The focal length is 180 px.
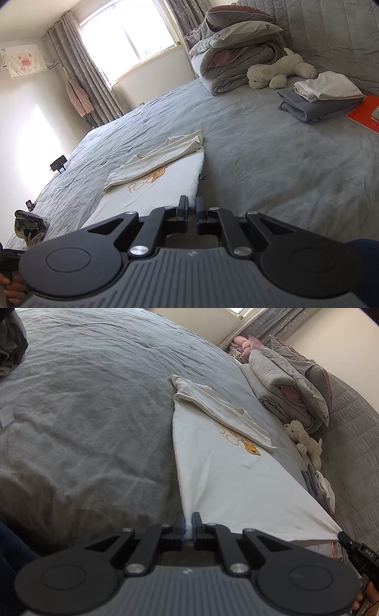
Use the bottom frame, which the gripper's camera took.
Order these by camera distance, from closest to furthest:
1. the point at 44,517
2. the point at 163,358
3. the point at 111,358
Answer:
the point at 44,517, the point at 111,358, the point at 163,358

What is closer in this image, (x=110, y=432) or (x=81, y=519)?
(x=81, y=519)

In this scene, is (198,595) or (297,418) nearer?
(198,595)

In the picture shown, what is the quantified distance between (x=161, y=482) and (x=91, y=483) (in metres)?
0.095

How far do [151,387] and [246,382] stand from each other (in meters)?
0.894

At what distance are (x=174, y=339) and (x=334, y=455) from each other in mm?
1149

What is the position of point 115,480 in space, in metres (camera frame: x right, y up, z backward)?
(-0.086, -0.007, -0.203)

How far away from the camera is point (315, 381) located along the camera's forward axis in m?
0.739

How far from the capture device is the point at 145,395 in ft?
1.074

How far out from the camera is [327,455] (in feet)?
2.810

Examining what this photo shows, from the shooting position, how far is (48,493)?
14.7 centimetres

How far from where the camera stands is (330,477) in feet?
2.593

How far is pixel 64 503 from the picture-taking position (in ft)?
0.503

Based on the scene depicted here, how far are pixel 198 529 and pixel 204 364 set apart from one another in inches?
31.29

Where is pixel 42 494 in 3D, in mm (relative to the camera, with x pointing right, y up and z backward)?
(-156, -21, -142)

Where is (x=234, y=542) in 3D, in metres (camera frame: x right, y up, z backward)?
(0.023, -0.033, -0.080)

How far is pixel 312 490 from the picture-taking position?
0.600 meters

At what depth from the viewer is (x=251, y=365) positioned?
1.027 metres

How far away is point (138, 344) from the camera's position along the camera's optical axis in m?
0.466

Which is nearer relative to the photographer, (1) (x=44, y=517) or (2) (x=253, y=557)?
(2) (x=253, y=557)

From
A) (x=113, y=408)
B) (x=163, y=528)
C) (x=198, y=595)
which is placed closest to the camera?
(x=198, y=595)

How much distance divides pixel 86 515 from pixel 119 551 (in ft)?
0.395

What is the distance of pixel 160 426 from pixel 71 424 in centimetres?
15.3
